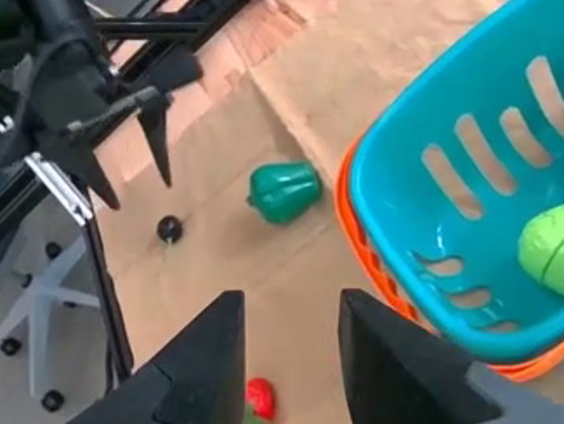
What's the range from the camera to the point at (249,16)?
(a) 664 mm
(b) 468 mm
(a) 664 mm
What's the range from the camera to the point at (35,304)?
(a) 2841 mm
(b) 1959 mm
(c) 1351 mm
(b) 1959 mm
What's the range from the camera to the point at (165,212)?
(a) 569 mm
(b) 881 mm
(a) 569 mm
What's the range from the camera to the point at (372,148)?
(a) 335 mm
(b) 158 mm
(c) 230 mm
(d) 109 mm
(a) 335 mm
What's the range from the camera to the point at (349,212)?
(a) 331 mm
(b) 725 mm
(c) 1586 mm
(a) 331 mm
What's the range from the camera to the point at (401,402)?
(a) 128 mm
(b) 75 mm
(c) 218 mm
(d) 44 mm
(b) 75 mm
